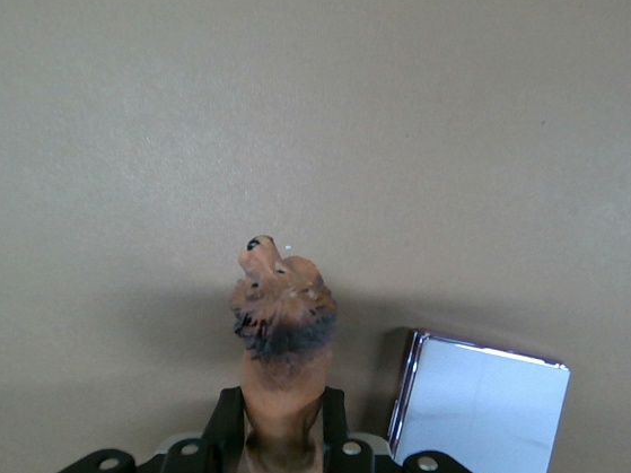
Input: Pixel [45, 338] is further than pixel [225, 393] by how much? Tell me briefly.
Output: By about 33 mm.
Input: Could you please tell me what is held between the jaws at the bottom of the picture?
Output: A small animal figurine
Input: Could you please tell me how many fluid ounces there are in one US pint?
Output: There are 16 US fluid ounces in one US pint.
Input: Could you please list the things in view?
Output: Animal figurine, gripper, shiny-edged rectangular object, plain surface
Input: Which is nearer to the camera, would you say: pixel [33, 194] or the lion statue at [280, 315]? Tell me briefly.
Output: The lion statue at [280, 315], I think.
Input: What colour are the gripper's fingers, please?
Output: The gripper's fingers are black.
